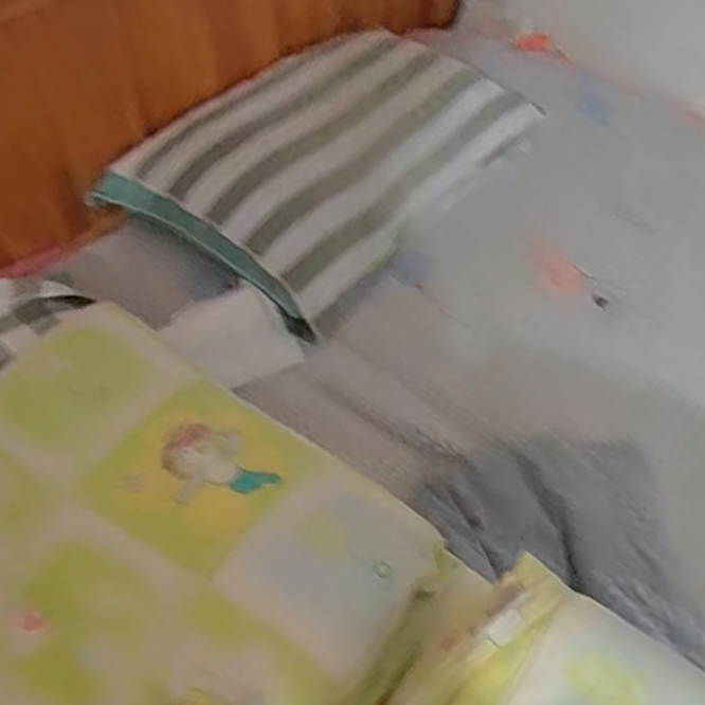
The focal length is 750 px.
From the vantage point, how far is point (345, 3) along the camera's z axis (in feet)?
5.551

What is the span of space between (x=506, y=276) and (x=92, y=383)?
0.714 metres

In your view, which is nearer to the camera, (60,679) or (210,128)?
(60,679)

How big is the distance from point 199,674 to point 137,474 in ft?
0.571

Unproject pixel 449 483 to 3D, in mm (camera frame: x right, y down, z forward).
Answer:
(115, 155, 889)

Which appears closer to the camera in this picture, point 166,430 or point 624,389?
point 166,430

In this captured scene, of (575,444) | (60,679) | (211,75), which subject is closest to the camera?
(60,679)

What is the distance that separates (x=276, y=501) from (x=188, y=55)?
0.957 metres

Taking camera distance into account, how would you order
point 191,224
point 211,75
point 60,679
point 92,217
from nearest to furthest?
point 60,679 → point 191,224 → point 92,217 → point 211,75

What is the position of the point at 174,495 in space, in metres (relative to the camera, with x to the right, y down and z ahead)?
(-0.151, 0.121, 0.635)

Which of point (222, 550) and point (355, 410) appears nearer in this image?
point (222, 550)

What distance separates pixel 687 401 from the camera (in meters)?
1.025

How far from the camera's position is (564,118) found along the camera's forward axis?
1.486m

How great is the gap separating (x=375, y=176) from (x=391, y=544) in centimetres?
75.9

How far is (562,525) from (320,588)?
386mm

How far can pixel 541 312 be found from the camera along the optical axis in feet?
3.729

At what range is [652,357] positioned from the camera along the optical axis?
1071 mm

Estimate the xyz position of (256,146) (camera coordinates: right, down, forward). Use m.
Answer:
(-0.147, -0.316, 1.153)

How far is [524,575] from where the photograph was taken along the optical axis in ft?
1.796

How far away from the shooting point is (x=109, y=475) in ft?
2.117

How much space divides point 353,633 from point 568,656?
15.8 centimetres

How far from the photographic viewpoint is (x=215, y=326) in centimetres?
104.7

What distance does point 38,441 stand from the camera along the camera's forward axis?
0.650 meters
